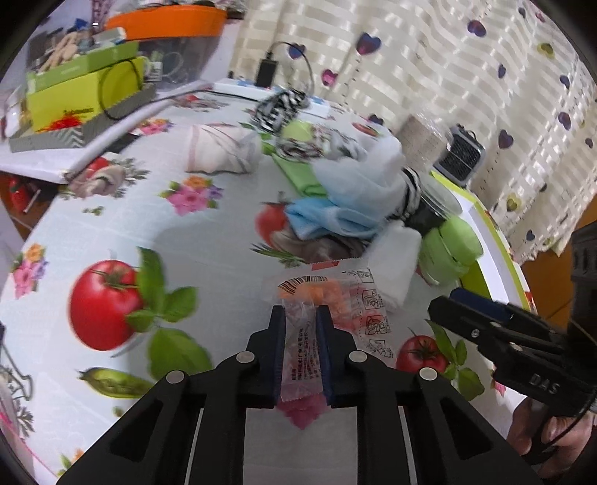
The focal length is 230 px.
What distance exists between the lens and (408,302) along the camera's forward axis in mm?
186

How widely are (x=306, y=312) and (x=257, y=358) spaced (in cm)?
5.7

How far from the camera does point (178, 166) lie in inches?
8.11

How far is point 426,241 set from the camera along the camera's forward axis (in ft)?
0.685

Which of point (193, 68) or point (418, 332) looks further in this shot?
point (193, 68)

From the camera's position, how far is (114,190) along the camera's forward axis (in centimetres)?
16.4

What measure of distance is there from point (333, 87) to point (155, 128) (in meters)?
0.454

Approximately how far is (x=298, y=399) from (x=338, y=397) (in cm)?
6.7

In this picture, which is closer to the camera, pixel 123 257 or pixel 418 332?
pixel 123 257

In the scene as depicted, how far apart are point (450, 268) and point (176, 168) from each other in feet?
0.960

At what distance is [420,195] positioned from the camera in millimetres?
211

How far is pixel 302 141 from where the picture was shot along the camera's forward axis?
24.0cm

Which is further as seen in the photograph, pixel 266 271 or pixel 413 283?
pixel 413 283

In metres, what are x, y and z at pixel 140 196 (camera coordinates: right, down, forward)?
(-0.145, -0.052, 0.170)

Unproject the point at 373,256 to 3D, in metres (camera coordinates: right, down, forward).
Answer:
(0.059, 0.003, 0.171)

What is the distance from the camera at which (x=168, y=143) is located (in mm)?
228

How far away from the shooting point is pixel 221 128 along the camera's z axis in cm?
18.6
